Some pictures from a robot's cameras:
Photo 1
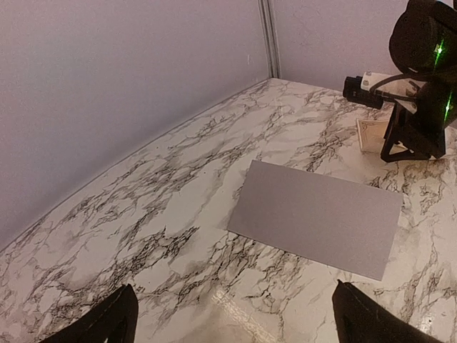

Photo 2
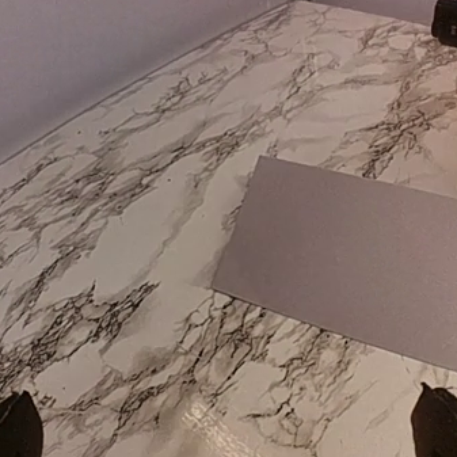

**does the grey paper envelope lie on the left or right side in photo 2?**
right

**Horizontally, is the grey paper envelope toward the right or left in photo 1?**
right

